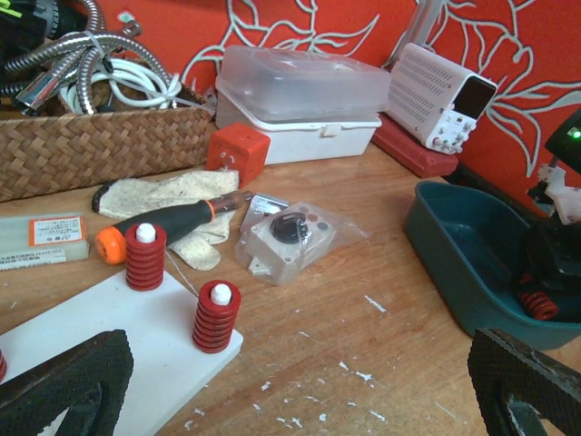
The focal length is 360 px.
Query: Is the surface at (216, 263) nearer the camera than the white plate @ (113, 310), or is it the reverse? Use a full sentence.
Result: Of the surface at (216, 263) and the white plate @ (113, 310), nearest the camera position is the white plate @ (113, 310).
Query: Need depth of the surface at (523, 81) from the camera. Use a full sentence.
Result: From where the picture was taken, the surface at (523, 81) is about 63.9 cm away.
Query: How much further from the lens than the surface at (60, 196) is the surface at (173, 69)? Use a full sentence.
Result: The depth gap between the surface at (60, 196) and the farther surface at (173, 69) is 18.8 cm.
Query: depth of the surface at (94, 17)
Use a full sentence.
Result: Seen from the camera, the surface at (94, 17) lies at a depth of 38.4 cm.
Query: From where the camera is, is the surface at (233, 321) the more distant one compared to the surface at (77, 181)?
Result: no
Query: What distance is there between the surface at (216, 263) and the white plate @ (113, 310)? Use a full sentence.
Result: A straight line from the surface at (216, 263) to the white plate @ (113, 310) would be 10.5 cm long.
